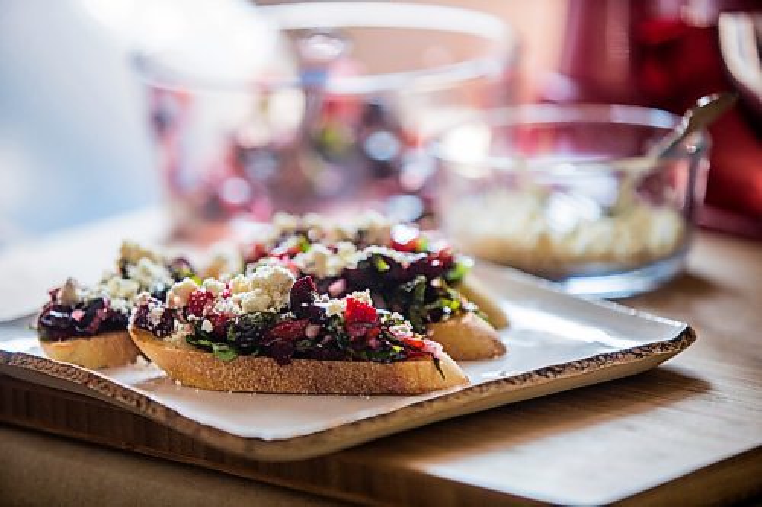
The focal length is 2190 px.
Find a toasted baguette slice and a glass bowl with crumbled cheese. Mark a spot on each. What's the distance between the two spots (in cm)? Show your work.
Toasted baguette slice: pixel (294, 373), depth ≈ 69.0 cm
Glass bowl with crumbled cheese: pixel (572, 195), depth ≈ 84.6 cm
Offset in the image plane ≈ 11.8 cm
Depth offset = 84.6 - 69.0 = 15.6 cm
Straight-line distance = √(offset in the image plane² + depth offset²) = √(11.8² + 15.6²) = 19.6 cm
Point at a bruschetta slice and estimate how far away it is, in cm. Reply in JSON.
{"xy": [285, 340], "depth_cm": 69.0}
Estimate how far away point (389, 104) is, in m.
0.917
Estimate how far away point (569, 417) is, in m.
0.688
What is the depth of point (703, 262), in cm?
88.9
